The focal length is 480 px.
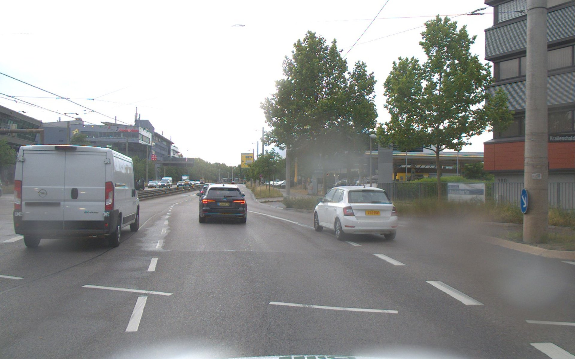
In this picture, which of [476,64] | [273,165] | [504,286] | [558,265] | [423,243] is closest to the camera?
[504,286]

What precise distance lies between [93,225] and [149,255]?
130 centimetres

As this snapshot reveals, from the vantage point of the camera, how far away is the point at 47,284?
737 centimetres

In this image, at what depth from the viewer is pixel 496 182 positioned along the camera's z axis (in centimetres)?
2608

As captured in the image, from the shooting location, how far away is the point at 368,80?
2925cm

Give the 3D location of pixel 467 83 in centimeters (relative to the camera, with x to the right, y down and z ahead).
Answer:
(742, -377, 2045)

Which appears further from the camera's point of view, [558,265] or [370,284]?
[558,265]

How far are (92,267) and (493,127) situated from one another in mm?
18328

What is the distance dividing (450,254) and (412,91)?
460 inches

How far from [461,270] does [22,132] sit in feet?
128

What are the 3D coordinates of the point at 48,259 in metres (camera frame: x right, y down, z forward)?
(-4.88, 1.58, 9.69)

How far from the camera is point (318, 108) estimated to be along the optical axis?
93.1 feet

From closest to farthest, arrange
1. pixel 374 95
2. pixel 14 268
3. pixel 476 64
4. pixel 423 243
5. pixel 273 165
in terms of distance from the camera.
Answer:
pixel 14 268 < pixel 423 243 < pixel 476 64 < pixel 374 95 < pixel 273 165

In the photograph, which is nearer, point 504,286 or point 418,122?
point 504,286

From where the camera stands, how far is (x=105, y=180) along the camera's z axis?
33.3 ft

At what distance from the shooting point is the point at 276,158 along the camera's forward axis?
2450 inches

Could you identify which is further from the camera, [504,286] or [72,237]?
[72,237]

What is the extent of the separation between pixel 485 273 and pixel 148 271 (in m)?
5.87

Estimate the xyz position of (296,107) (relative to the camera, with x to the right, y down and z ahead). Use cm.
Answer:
(27, -392, 2872)

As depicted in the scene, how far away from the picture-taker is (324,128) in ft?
97.4

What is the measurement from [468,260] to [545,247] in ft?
7.95

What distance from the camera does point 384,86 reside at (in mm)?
23229

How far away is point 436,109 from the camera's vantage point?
67.3 feet
